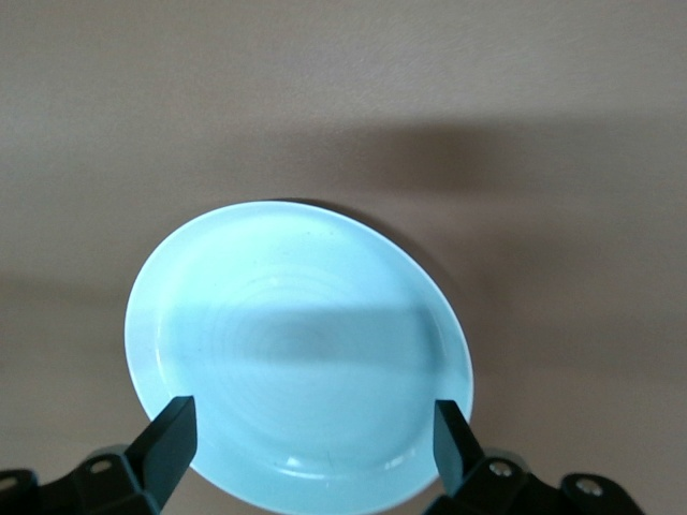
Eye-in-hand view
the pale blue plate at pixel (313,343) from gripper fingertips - 6.3 centimeters
